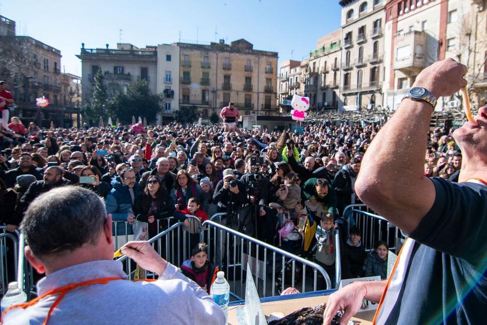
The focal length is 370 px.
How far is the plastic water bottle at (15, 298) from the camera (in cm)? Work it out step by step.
Edge pixels: (0, 306), (26, 293)
Physical size ≈ 19.1 cm
Size in the image = √((26 − 0)² + (306 − 293)²) = 29 px
Depth = focal length × physical size ÷ size in the image = 370 × 19.1 ÷ 29 = 243.7 cm
